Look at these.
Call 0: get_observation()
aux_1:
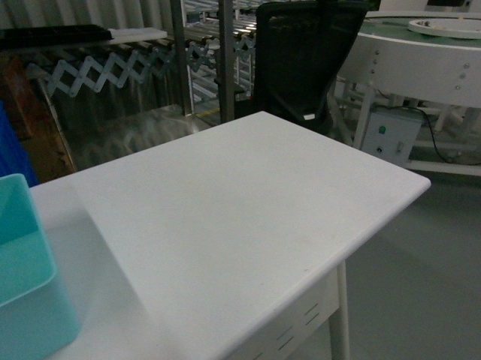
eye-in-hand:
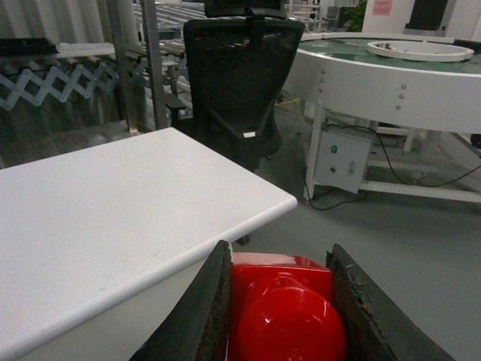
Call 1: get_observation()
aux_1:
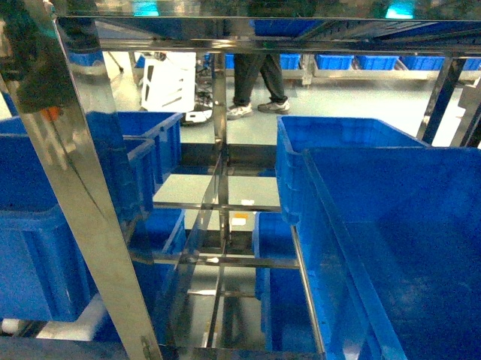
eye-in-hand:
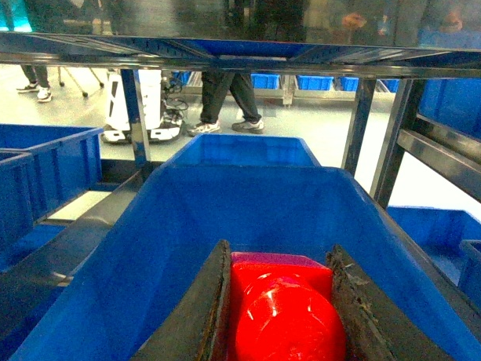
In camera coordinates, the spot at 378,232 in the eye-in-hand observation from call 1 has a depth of 376 mm.
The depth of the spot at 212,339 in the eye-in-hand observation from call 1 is 63 mm.
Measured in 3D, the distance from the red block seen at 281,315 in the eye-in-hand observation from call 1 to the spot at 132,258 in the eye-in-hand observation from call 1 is 340 mm.
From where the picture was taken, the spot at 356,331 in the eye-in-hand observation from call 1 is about 67 mm away.
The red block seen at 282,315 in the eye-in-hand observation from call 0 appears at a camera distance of 71 mm.
